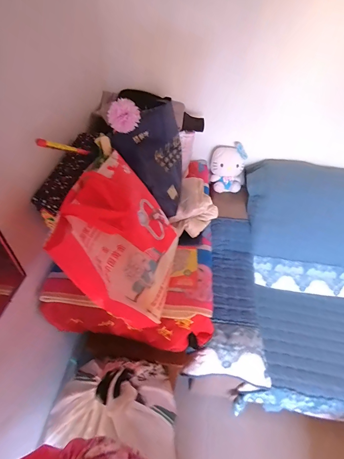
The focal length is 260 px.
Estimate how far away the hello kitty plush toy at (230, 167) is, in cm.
121.5
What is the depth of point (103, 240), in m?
0.582
